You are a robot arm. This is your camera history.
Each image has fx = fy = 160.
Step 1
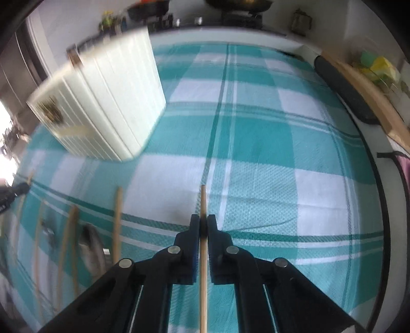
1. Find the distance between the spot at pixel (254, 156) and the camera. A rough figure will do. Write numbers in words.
one hundred sixty-six millimetres
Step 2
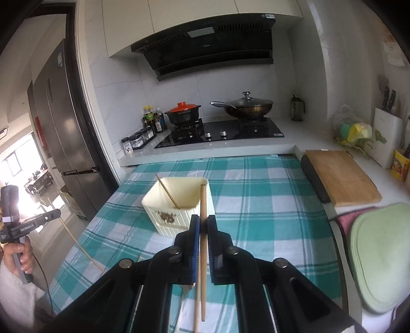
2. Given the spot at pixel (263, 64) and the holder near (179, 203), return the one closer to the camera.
the holder near (179, 203)
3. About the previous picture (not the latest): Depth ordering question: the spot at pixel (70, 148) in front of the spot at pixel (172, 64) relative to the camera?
yes
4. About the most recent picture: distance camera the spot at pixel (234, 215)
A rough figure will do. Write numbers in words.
four hundred fifty-eight millimetres
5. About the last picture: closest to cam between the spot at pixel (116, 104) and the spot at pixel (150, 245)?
the spot at pixel (150, 245)
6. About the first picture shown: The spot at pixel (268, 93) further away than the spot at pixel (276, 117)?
yes
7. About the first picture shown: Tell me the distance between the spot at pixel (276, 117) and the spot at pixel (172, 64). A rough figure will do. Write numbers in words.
two hundred eighty-six millimetres
